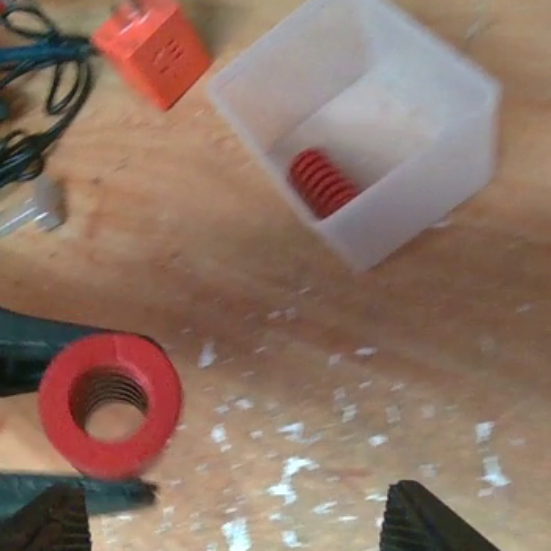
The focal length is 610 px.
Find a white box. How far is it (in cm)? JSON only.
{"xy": [350, 79], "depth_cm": 41.5}
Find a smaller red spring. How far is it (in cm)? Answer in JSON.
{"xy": [318, 178], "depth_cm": 36.1}
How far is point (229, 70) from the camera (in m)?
0.38
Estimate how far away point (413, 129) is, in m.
0.38
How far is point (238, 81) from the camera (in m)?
0.38
